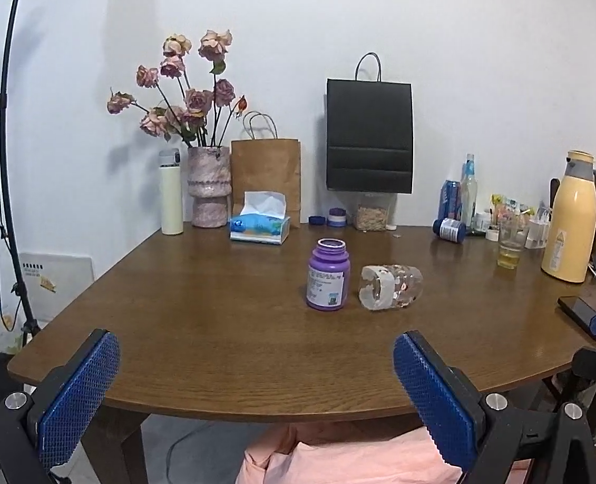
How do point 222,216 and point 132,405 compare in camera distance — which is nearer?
point 132,405

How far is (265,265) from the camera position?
66.5 centimetres

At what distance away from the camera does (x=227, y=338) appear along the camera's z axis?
40.3cm

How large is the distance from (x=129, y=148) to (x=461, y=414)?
113.4 centimetres

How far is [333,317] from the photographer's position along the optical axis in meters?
0.472

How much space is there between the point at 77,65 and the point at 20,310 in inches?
44.29

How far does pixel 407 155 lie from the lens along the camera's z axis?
883 millimetres

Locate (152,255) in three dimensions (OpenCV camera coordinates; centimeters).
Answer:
(-32.6, 3.1, 68.0)

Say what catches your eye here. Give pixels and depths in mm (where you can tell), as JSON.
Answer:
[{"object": "brown wooden table", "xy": [205, 324], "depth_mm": 428}, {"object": "clear plastic cup", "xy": [391, 287]}, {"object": "purple jar", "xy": [328, 274], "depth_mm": 470}]

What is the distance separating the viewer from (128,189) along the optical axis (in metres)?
0.994

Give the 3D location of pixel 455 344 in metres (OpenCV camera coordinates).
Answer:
(0.223, 0.141, 0.399)

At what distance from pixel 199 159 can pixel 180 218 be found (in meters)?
0.178

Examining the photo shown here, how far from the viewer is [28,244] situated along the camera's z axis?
1013 mm

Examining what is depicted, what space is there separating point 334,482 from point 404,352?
266mm

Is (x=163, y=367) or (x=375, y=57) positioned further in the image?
(x=375, y=57)

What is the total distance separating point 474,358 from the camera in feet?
1.203

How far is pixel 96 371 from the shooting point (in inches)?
3.10

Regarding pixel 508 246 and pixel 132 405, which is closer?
pixel 132 405
